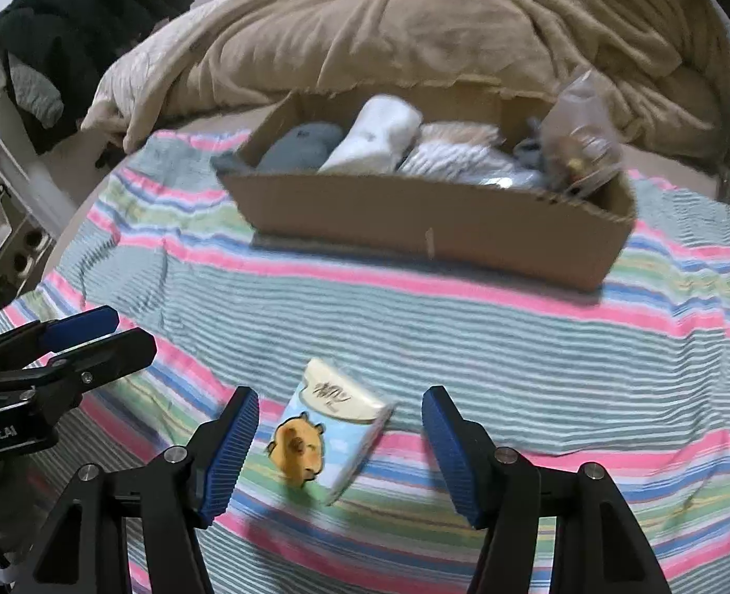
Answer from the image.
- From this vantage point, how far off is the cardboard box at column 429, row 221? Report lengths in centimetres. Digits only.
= 16.8
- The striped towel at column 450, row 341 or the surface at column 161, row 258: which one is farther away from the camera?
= surface at column 161, row 258
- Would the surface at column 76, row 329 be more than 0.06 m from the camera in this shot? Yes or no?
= yes
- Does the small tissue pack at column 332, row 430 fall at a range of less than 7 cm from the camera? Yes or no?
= no
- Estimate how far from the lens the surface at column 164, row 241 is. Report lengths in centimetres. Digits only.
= 26.9
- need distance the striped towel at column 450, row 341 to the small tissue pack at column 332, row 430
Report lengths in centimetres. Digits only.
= 7.7
